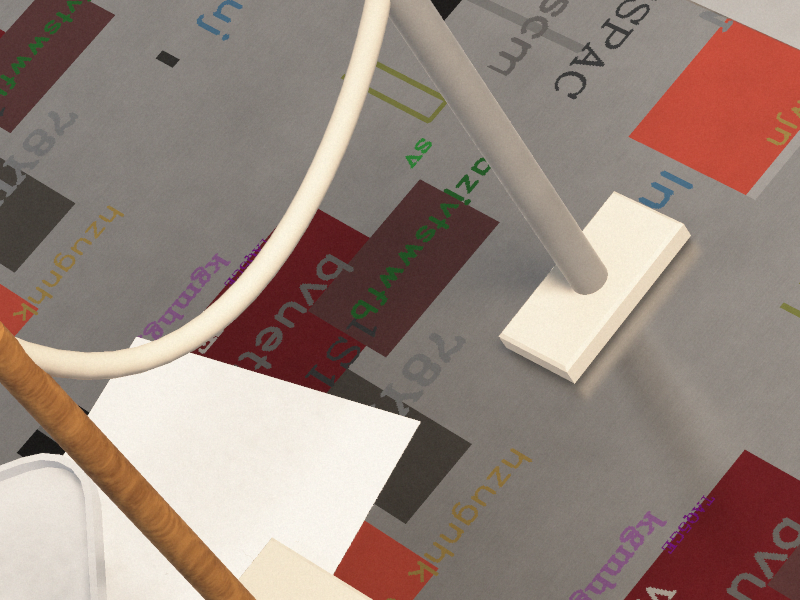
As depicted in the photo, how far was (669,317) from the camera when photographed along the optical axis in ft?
5.705

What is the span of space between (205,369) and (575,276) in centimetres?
23.7

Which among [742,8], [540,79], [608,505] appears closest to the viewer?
[608,505]

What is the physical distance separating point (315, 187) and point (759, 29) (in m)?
1.388

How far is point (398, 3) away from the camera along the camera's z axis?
1.565 metres

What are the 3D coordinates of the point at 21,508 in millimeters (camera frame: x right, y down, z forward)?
(-210, 116, 1849)

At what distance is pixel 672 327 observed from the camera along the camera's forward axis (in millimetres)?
1734

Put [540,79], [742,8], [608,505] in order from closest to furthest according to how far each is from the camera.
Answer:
[608,505], [540,79], [742,8]

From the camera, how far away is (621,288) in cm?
174.3

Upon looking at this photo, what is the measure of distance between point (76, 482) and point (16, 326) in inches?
5.24

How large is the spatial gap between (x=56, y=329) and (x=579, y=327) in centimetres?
34.3

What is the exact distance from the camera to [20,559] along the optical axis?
1829 millimetres

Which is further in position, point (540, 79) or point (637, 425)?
point (540, 79)

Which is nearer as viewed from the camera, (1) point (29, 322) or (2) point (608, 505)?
(2) point (608, 505)

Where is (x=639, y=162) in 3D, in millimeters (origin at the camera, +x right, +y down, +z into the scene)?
(130, -74, 1807)

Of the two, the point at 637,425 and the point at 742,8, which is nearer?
the point at 637,425

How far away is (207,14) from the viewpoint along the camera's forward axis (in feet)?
6.612

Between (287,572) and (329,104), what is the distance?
1.062 ft

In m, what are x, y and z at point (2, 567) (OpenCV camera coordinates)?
(-0.218, 0.147, 1.831)

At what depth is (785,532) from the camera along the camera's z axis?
1.634 meters

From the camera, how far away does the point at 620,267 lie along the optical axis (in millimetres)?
1751

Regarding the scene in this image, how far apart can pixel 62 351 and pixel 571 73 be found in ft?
1.510

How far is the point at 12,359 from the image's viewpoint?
1.475 metres
